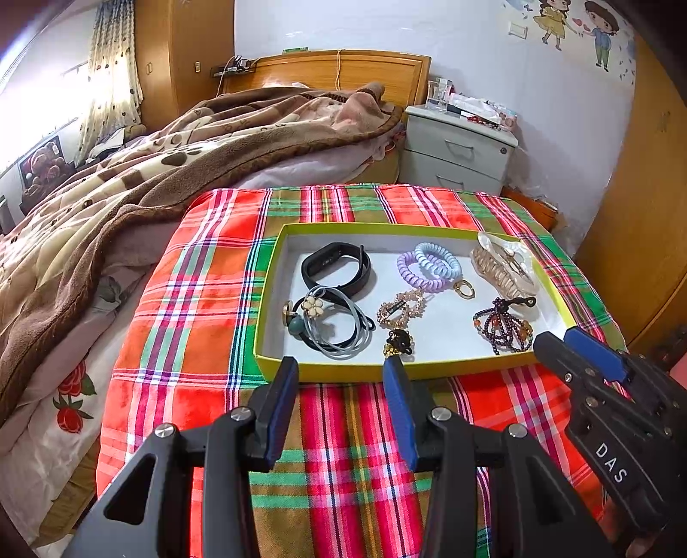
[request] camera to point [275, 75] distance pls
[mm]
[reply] 1177 millimetres
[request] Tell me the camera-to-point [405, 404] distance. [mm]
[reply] 84 millimetres
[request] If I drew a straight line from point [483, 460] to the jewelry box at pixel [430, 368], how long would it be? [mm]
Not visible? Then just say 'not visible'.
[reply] 99 millimetres
